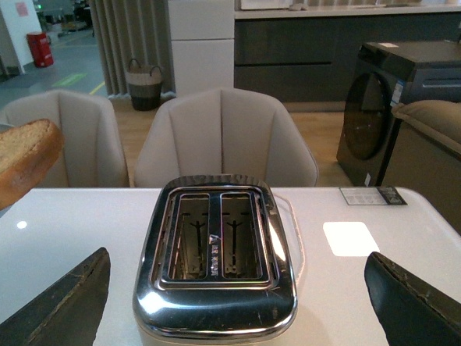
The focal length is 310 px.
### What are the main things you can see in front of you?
toaster, bread, white table, chairs, cabinets

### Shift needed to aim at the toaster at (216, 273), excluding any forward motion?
left by 0.4 cm, down by 14.7 cm

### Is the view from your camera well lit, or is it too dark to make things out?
It is well lit, with the white surface looking very bright and some reflections on shiny metal.

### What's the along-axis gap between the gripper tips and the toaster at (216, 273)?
14.1 cm

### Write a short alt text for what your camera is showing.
A shiny two-slot toaster sits on a white table, with a piece of bread at the left edge and padded chairs behind.

